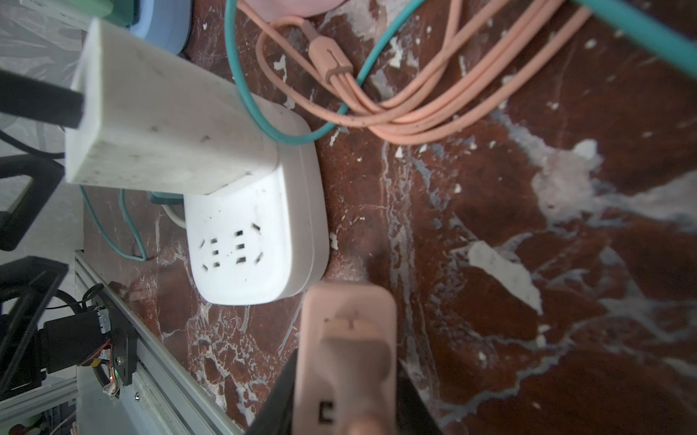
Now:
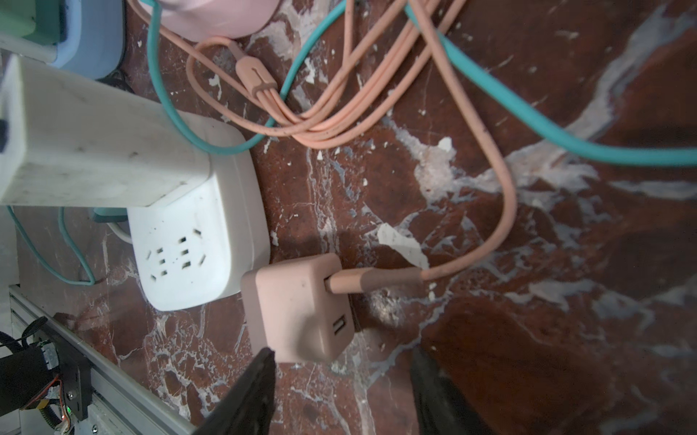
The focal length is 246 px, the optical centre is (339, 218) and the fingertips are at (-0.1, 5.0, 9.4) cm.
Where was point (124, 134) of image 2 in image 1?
[197, 115]
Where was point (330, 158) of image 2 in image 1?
[412, 156]
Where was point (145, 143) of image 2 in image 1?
[216, 127]
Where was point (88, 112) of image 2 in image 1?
[164, 87]
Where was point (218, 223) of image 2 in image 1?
[280, 220]
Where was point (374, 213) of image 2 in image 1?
[466, 227]
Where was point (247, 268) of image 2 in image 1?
[306, 273]
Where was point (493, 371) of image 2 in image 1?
out of view
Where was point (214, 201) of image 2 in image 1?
[277, 195]
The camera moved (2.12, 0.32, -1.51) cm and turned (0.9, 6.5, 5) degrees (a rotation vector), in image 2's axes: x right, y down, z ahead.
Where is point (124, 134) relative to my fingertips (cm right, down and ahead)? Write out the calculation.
In image 1: (197, 115)
Lens distortion: small
Without the rotation = (197, 115) rotated by (-0.9, -6.5, -5) degrees = (149, 126)
Disparity in x = 149 - 124 = 25 px
Pixels from centre = 149 - 339 = -190 px
Depth = (focal length * move right - pixels from centre * move ahead) / disparity = (246 * 2.12 - (-190) * (-1.51)) / 25 = (521.52 - 286.9) / 25 = 234.62 / 25 = 9.4 cm
Right of the camera: about -8.2 cm
Down from the camera: about -3.0 cm
From the fingertips = (right, down, depth) - fingertips = (-8.2, -3.0, 9.4) - (-0.1, 5.0, 9.4) = (-8.1, -8.0, 0.0) cm
If I closed now, would that point be between the fingertips? no
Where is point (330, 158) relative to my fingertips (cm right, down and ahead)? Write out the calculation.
In image 1: (412, 156)
Lens distortion: small
Without the rotation = (412, 156) rotated by (-0.9, -6.5, -5) degrees = (377, 157)
Disparity in x = 377 - 330 = 47 px
Pixels from centre = 377 - 339 = 38 px
Depth = (focal length * move right - pixels from centre * move ahead) / disparity = (246 * 2.12 - 38 * (-1.51)) / 47 = (521.52 - (-57.38)) / 47 = 578.9 / 47 = 12.3 cm
Right of the camera: about -0.5 cm
Down from the camera: about -2.8 cm
From the fingertips = (right, down, depth) - fingertips = (-0.5, -2.8, 12.3) - (-0.1, 5.0, 9.4) = (-0.4, -7.8, 2.9) cm
If I closed now, would that point be between the fingertips? no
